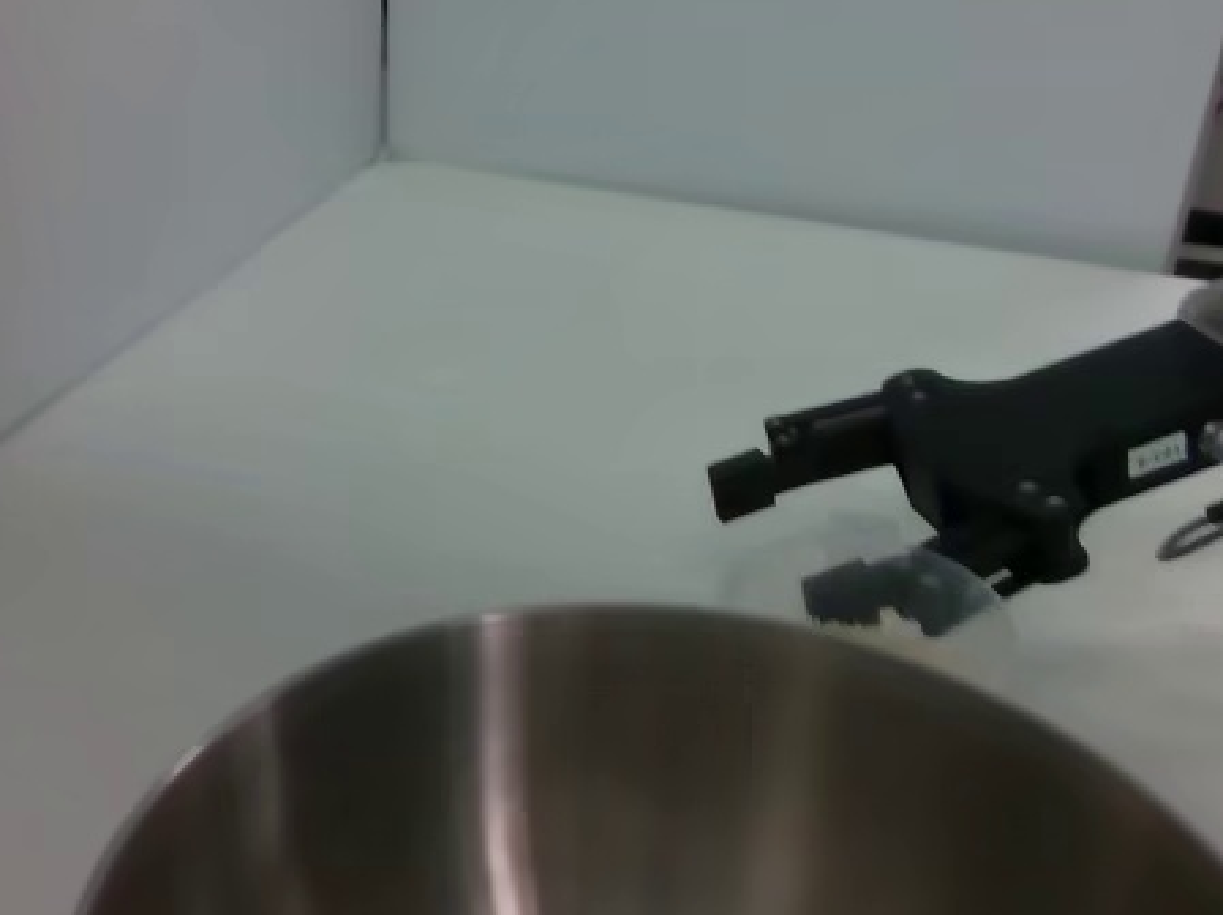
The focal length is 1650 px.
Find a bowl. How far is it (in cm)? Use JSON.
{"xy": [655, 859], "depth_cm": 40.7}
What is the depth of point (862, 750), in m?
0.390
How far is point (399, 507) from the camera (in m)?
0.584
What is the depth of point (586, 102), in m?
0.843
